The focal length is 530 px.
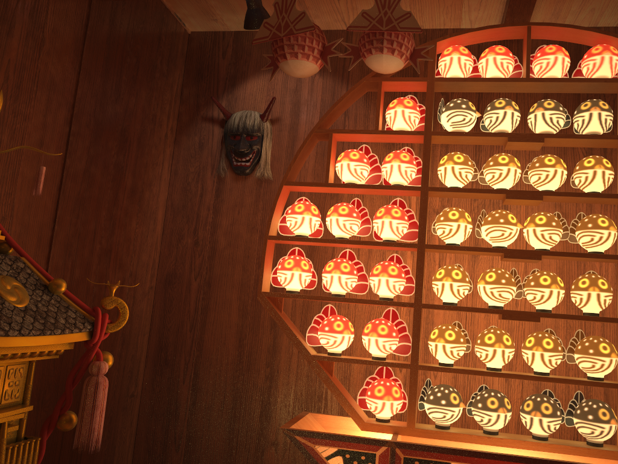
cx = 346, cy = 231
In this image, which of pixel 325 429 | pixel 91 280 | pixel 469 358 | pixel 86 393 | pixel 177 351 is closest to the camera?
pixel 86 393

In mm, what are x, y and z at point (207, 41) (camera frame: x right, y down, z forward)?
(-781, -1070, 2997)

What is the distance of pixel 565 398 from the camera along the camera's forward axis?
7.89 feet

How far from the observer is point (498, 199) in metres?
2.06

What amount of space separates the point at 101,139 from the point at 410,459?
1.79m

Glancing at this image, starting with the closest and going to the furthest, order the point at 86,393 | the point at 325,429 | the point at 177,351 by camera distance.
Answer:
the point at 86,393
the point at 325,429
the point at 177,351

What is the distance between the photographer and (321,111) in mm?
2819

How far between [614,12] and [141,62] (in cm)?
227

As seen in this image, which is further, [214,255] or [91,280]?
[214,255]

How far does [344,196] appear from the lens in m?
2.72

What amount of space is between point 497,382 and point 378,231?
99 cm

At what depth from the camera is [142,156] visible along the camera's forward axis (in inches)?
103

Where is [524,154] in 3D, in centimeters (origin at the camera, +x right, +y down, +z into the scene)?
(87, -38, 261)

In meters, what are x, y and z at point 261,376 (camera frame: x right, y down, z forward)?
(-0.42, 0.72, 2.64)

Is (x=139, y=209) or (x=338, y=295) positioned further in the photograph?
(x=139, y=209)

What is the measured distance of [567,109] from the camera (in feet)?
8.58

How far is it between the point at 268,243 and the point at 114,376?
106 cm

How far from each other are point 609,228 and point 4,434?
1.91 metres

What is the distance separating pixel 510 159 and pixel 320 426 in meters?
1.27

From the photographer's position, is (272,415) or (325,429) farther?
(272,415)

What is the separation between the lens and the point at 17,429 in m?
1.29

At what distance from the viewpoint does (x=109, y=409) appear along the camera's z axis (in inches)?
96.8

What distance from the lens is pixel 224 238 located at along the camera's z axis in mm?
2787
